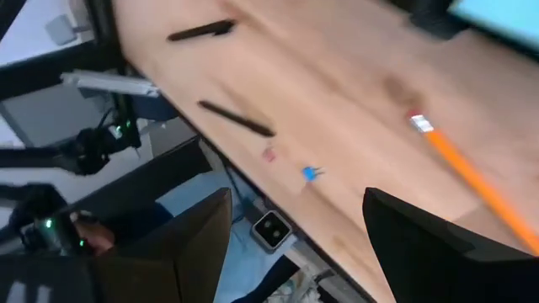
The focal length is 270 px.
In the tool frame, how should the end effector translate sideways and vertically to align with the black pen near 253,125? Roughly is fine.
Left 4 cm; down 3 cm.
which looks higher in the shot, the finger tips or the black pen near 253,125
The black pen near 253,125.
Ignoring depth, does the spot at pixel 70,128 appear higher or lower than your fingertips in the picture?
Higher.
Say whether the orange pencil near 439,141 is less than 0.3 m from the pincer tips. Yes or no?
Yes.
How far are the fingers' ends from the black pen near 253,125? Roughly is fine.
About 24 cm.
